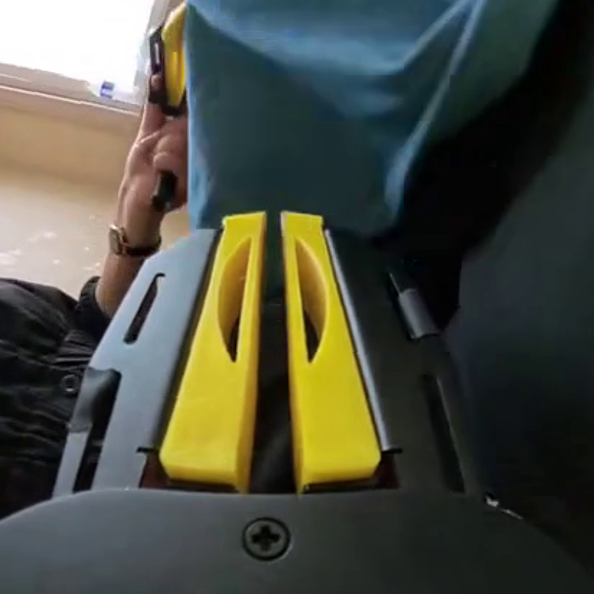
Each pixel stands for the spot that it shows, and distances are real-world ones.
Prompt: how far pixel [3, 267] from pixel [117, 52]
A rough figure will do.
Response: 1.3 m

Prompt: how far pixel [12, 117] from pixel [59, 81]
A rough figure will do.
Response: 0.3 m

Prompt: how far pixel [12, 97] from pixel [137, 13]
A rough figure will do.
Response: 0.7 m

Prompt: Determine whether pixel [117, 52] or pixel [3, 267] is closer to the camera.
Response: Pixel [3, 267]

Prompt: What's the distance to pixel [12, 117] from the camera position? A rough figure will do.
Response: 1.4 m

Prompt: What distance is pixel [12, 97] from the camera at? A rough figure will do.
Response: 1.4 m

